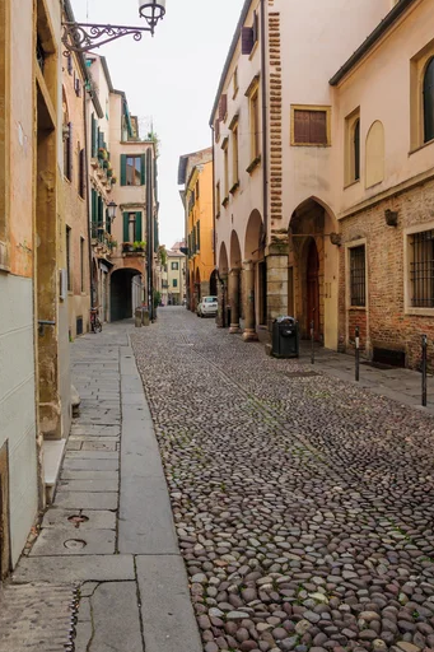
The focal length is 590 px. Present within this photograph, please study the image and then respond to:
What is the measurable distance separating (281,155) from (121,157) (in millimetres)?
18998

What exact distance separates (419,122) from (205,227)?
2819cm

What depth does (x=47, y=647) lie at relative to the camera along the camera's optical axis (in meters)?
2.35

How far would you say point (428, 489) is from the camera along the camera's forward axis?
14.6 ft

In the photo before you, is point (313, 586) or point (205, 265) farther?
point (205, 265)

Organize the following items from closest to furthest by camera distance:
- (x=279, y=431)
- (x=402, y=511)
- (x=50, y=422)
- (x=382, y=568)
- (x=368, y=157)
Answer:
(x=382, y=568), (x=402, y=511), (x=50, y=422), (x=279, y=431), (x=368, y=157)

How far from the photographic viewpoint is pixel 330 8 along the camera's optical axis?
15.2 metres

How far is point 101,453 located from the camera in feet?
17.5

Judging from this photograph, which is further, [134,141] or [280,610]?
[134,141]

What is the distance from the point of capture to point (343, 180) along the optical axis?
1504cm

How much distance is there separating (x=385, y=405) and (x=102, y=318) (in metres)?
22.2

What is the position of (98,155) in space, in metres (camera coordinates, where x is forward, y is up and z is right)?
(23.79, 6.94, -4.84)

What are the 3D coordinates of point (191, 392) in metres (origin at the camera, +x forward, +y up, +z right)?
(8.84, -1.00, -0.38)

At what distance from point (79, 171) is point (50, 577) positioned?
59.4ft

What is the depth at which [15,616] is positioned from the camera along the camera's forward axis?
8.37 feet

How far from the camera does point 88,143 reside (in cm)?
1990

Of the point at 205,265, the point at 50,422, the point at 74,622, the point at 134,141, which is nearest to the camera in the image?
the point at 74,622

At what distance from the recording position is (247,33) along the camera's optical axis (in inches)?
670

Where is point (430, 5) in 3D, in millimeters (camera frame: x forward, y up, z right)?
(10373, 5669, 3784)

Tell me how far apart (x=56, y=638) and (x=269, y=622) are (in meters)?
0.91

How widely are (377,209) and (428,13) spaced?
389cm

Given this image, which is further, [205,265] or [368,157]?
[205,265]

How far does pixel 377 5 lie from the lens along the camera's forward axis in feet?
50.6
